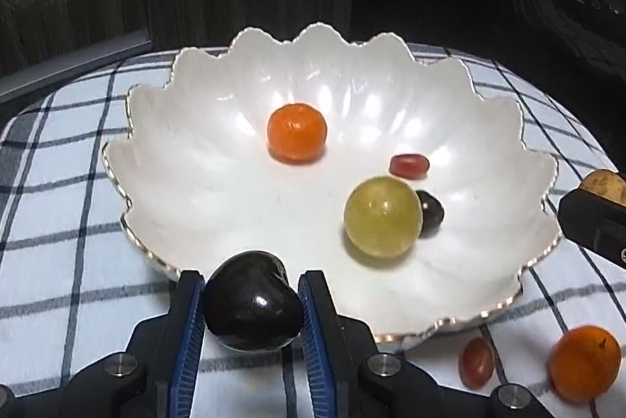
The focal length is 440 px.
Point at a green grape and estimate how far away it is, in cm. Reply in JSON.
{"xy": [382, 216], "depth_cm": 23.3}
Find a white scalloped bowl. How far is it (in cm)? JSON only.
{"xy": [186, 187], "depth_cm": 28.8}
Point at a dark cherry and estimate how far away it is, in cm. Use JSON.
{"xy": [430, 213], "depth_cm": 25.9}
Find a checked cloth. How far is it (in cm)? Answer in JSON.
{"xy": [30, 258], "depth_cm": 25.7}
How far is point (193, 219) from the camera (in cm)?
27.1
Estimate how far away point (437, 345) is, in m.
0.217
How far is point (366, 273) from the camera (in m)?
0.250
